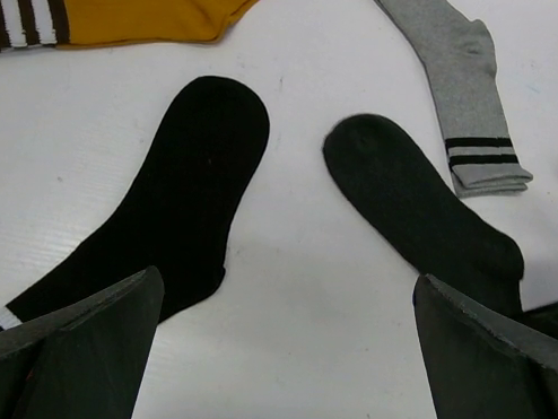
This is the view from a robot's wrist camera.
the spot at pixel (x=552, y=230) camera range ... 43 cm
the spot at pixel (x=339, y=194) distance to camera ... 38 cm
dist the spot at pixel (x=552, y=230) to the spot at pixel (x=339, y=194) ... 23 cm
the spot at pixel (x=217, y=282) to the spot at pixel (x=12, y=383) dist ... 26 cm
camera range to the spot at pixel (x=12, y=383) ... 8 cm
